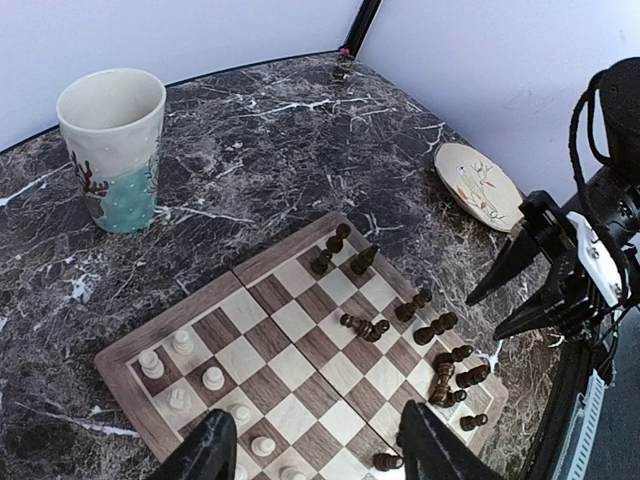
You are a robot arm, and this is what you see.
Verify: TCP axis passes within 0.05 m of the dark pawn near (363, 260). Write 1 for yes and 0 for no. 0
Verify: TCP axis passes within 0.04 m of the board near (265, 319). Write 1 for yes and 0 for no. 0
Specify the displacement of the fingertips to the cup near (110, 112), resolved along the gripper's left-right, up-down and forward-back axes. [m] Use a full sentence. Relative to the gripper's fingertips, the cup near (110, 112) is positioned 0.189 m left, 0.088 m up and 0.225 m forward.
Tell me how much farther the gripper must advance to line up with the dark pawn near (363, 260). [m] Use a full sentence. Along where the gripper points, the separation between its tips and the dark pawn near (363, 260) is 0.226 m.
How much further along its pointing direction must the tool tip go to reach the level of the board near (265, 319)? [m] Use a full sentence. Looking down the gripper's axis, the fingertips are behind the board near (265, 319) by 0.169 m.
